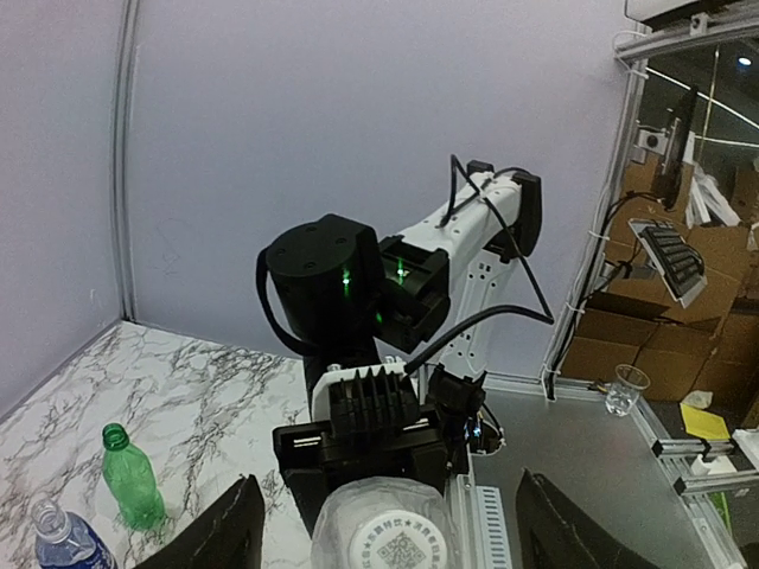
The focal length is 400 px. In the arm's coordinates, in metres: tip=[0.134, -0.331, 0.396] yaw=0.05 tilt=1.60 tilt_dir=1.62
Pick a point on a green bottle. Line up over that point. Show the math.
Green bottle: at (127, 471)
Spot straight below the gripper: (379, 542)
Gap right in the picture ~ -0.249 m
Gap up in the picture ~ 0.181 m
Picture right, in the arm's axes = (cos(yaw), sin(yaw)) = (cos(0.05), sin(0.05)) = (0.999, 0.050)
Picture up, in the arm's axes = (-sin(yaw), cos(yaw)) = (-0.050, 0.999)
Move = gap right * picture right + gap up * picture up = -0.249 * (0.999, 0.050) + 0.181 * (-0.050, 0.999) = (-0.258, 0.168) m
Target = tip + move = (0.134, -0.331) + (-0.258, 0.168) = (-0.124, -0.163) m
Length of the move = sqrt((-0.258)**2 + 0.168**2) = 0.308 m
Lined up already (within 0.02 m)? 0.308 >= 0.02, so no
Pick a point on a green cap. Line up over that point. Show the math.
Green cap: at (114, 435)
Spot straight below the gripper: (379, 542)
Gap right in the picture ~ -0.261 m
Gap up in the picture ~ 0.191 m
Picture right, in the arm's axes = (cos(yaw), sin(yaw)) = (cos(0.05), sin(0.05)) = (0.999, 0.050)
Picture up, in the arm's axes = (-sin(yaw), cos(yaw)) = (-0.050, 0.999)
Move = gap right * picture right + gap up * picture up = -0.261 * (0.999, 0.050) + 0.191 * (-0.050, 0.999) = (-0.270, 0.178) m
Target = tip + move = (0.134, -0.331) + (-0.270, 0.178) = (-0.136, -0.153) m
Length of the move = sqrt((-0.270)**2 + 0.178**2) = 0.323 m
Lined up already (within 0.02 m)? 0.323 >= 0.02, so no
